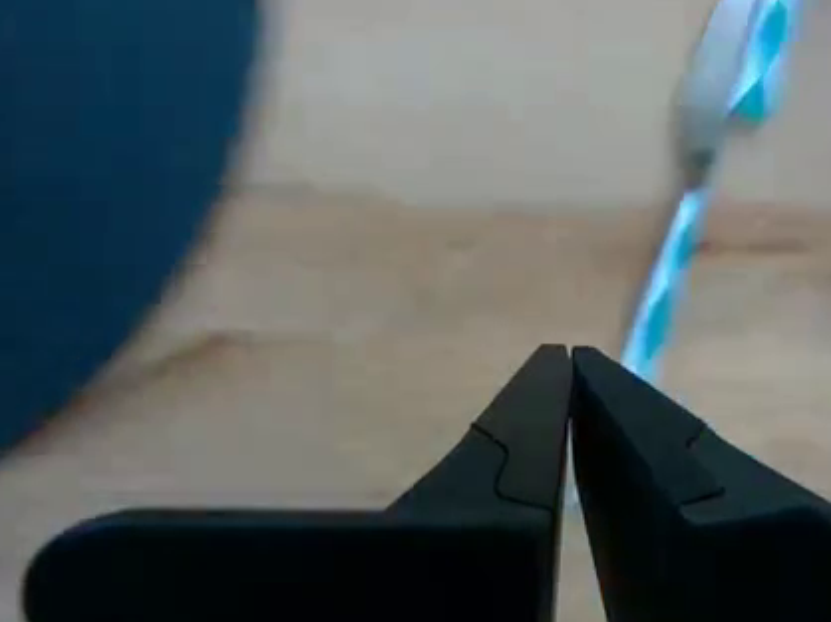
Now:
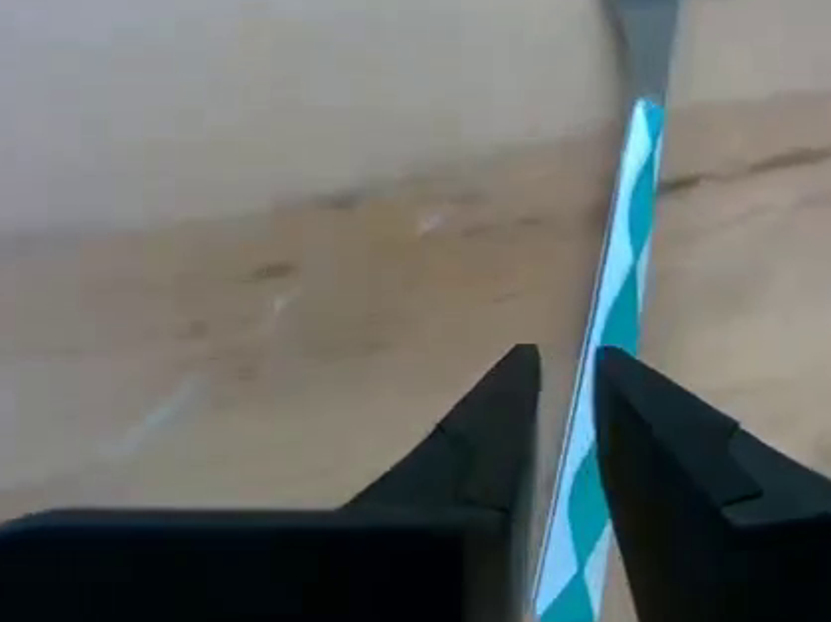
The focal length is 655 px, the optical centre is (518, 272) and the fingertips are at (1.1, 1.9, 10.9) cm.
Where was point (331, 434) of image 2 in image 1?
[466, 351]
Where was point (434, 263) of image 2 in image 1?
[552, 262]
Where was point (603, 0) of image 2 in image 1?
[674, 135]
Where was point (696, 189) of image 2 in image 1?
[718, 253]
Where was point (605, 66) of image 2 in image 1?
[670, 171]
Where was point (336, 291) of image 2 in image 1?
[492, 265]
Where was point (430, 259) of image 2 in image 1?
[550, 259]
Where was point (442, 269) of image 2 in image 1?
[555, 266]
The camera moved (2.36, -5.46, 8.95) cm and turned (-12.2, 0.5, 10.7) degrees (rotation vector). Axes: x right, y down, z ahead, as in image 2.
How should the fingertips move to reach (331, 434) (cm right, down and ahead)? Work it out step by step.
In image 1: (466, 351)
Lens distortion: small
Without the rotation = (466, 351) rotated by (12.2, -0.5, -10.7) degrees = (463, 221)
Disparity in y = 221 − 434 = -213 px
Pixels from centre = 221 − 272 = -51 px
Depth = (focal length × move down − pixels from centre × move ahead) ÷ disparity = (655 × (-5.46) − (-51) × 8.95) ÷ (-213) = (-3576.3 − (-456.45)) ÷ (-213) = -3119.85 ÷ (-213) = 14.6 cm
Right of the camera = (x − centre x) × depth ÷ focal length = (331 − 518) × 14.6 ÷ 655 = -4.2 cm
Down from the camera = (y − centre y) × depth ÷ focal length = (434 − 272) × 14.6 ÷ 655 = 3.6 cm
From the fingertips = (right, down, depth) − fingertips = (-4.2, 3.6, 14.6) − (1.1, 1.9, 10.9) = (-5.3, 1.7, 3.7) cm
Between the fingers? no
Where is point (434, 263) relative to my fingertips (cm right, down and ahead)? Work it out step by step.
In image 1: (552, 262)
Lens distortion: small
Without the rotation = (552, 262) rotated by (12.2, -0.5, -10.7) degrees = (531, 115)
Disparity in y = 115 − 263 = -148 px
Pixels from centre = 115 − 272 = -157 px
Depth = (focal length × move down − pixels from centre × move ahead) ÷ disparity = (655 × (-5.46) − (-157) × 8.95) ÷ (-148) = (-3576.3 − (-1405.15)) ÷ (-148) = -2171.15 ÷ (-148) = 14.7 cm
Right of the camera = (x − centre x) × depth ÷ focal length = (434 − 518) × 14.7 ÷ 655 = -1.9 cm
Down from the camera = (y − centre y) × depth ÷ focal length = (263 − 272) × 14.7 ÷ 655 = -0.2 cm
From the fingertips = (right, down, depth) − fingertips = (-1.9, -0.2, 14.7) − (1.1, 1.9, 10.9) = (-3.0, -2.1, 3.8) cm
Between the fingers? no
